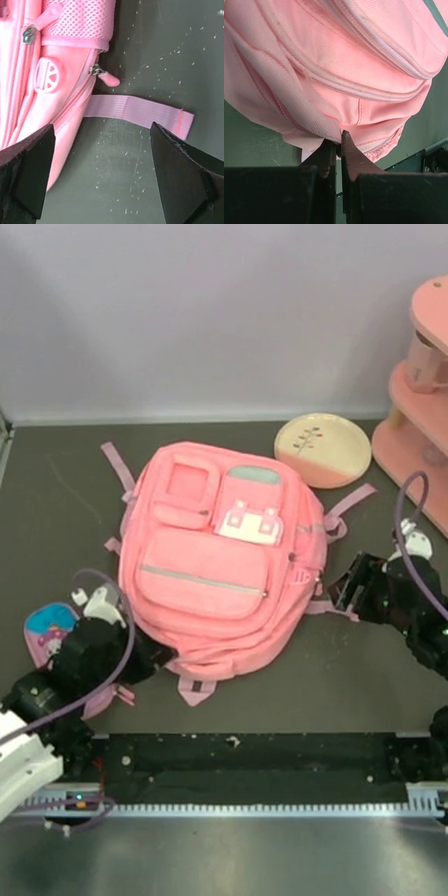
How far ahead, along the approach direction, is the loose strap at pixel (136, 114) from the gripper fingers?
A: 4.7 inches
B: 1.0 inches
C: 0.5 inches
D: 2.2 inches
D
Sideways adjustment for the loose strap at pixel (136, 114)?
A: left by 1.3 inches
B: right by 1.3 inches
B
